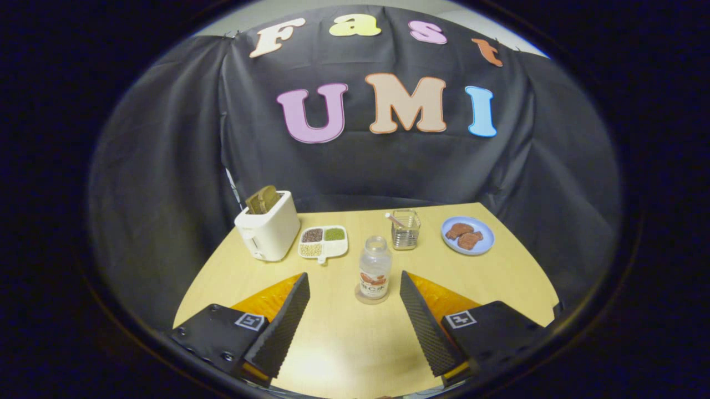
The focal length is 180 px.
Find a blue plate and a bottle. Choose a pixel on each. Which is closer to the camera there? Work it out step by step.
Blue plate: at (467, 234), depth ≈ 52.9 cm
Bottle: at (374, 268), depth ≈ 29.9 cm
Compare the depths: 29.9 < 52.9
Answer: bottle
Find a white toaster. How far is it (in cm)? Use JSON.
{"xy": [268, 228], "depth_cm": 42.4}
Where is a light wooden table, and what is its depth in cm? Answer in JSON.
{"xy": [498, 277], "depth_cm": 36.8}
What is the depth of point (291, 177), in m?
0.78
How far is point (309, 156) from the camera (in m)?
0.73
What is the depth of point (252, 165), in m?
0.72
